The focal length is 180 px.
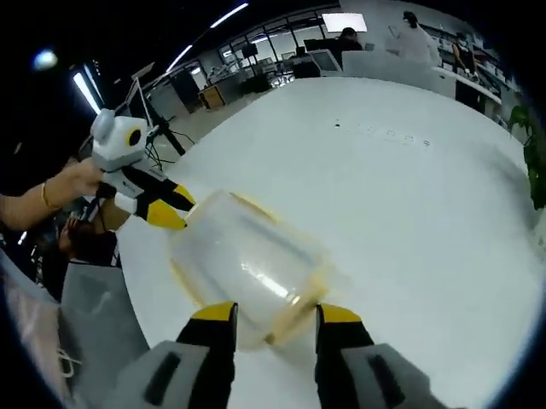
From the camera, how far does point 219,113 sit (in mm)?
3227

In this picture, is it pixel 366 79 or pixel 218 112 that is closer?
pixel 366 79

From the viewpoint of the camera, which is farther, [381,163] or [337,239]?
[381,163]

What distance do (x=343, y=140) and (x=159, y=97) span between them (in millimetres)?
5597

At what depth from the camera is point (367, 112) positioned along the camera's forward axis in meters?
0.36

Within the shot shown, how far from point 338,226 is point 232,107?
154.57 inches

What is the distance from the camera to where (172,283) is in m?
0.25

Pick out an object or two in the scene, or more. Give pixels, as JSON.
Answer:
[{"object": "yellow latch", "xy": [294, 311]}, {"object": "container", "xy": [247, 260]}]

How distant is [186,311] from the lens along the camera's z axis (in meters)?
0.21

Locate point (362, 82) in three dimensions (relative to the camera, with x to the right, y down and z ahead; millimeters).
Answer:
(379, -587, 541)

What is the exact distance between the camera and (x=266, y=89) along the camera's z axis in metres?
3.40

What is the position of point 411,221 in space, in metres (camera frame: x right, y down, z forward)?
(0.174, 0.005, 0.179)

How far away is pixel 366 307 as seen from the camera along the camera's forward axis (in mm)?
149

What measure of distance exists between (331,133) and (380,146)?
0.11 meters

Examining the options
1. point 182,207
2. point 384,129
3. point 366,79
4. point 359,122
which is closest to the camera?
point 182,207

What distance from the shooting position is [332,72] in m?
1.37

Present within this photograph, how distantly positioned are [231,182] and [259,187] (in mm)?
73

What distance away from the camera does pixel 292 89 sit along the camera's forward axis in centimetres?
66.2
